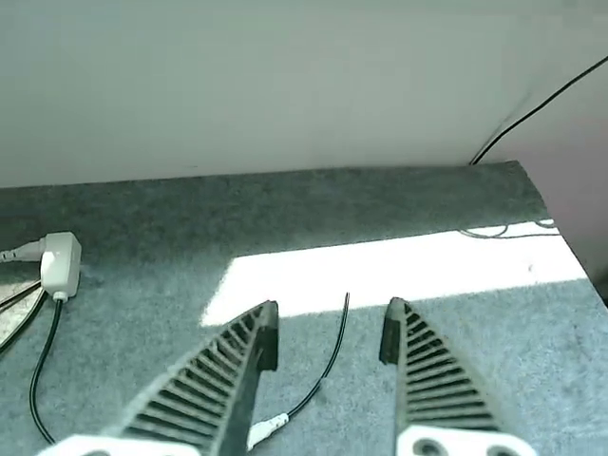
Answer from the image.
Question: Could you work out the distance between the spot at pixel (23, 330) and the spot at pixel (219, 408) (centimeters)?
Answer: 32.6 cm

Question: How far do you reckon the spot at pixel (170, 47) is from the spot at pixel (555, 216) (centimeters)?
Answer: 64.1 cm

Question: What distance separates the spot at pixel (23, 330) from the camera (centimeters)?
Answer: 33.4 cm

Question: Is the spot at pixel (228, 43) at a shallower depth than the spot at pixel (437, 231)?
Answer: yes

Question: What's the extra depth of the spot at pixel (555, 216) beyond the spot at pixel (219, 408) (centimeters)?
Answer: 61.5 cm

Question: Estimate the distance between the camera and the spot at pixel (108, 48). Answer in centimeters.
Answer: 30.5 cm

Question: Find the distance between the spot at pixel (170, 47) and the camera. Answer in centimeters.
Answer: 31.3 cm

Question: How far do you reckon the spot at pixel (228, 43) is from the spot at pixel (437, 231) (centimeters)?
Answer: 27.6 cm

